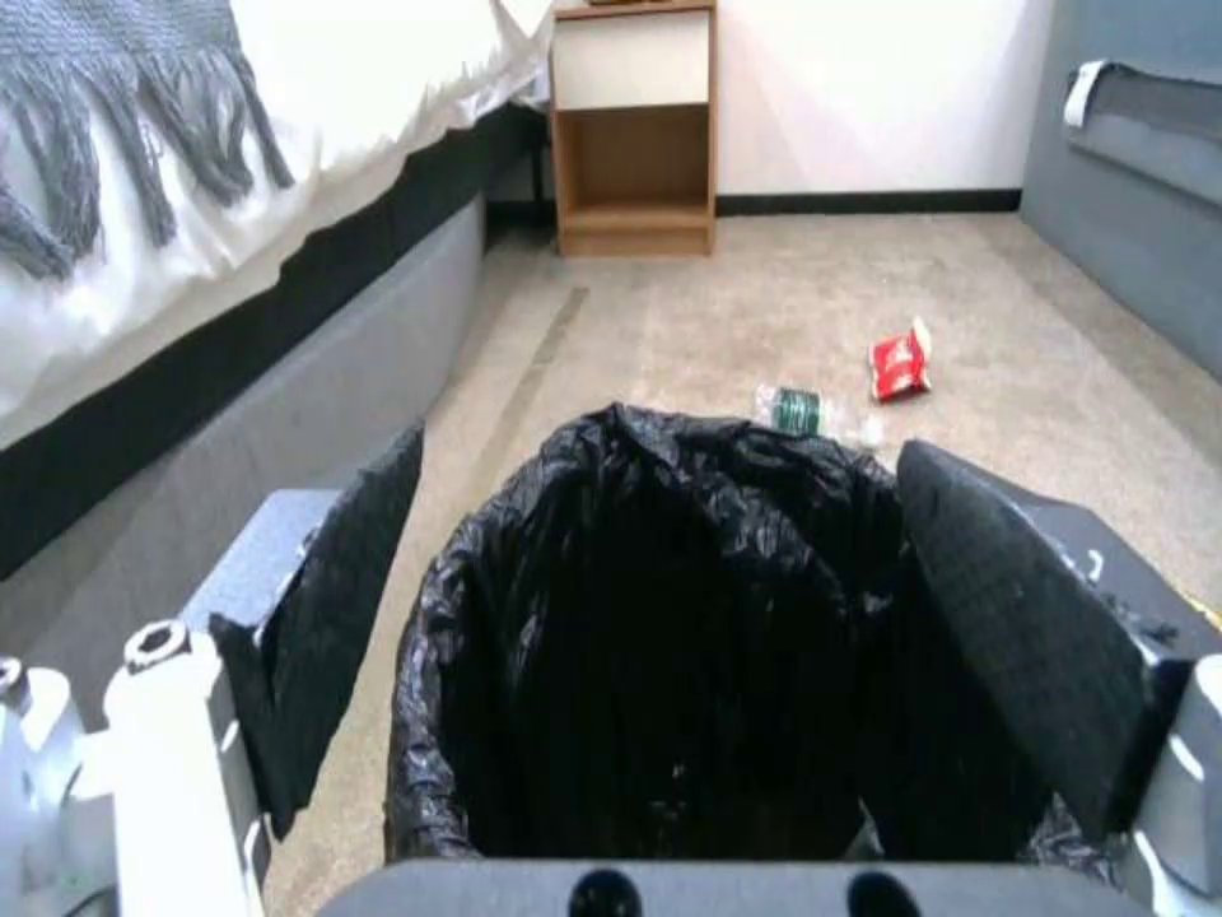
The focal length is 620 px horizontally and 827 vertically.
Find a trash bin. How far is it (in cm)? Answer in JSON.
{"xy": [676, 651], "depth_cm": 37.2}
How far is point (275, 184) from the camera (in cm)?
56.7
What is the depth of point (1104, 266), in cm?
123.4
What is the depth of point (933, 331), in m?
1.14
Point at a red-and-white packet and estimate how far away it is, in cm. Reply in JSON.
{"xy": [898, 358], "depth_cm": 99.0}
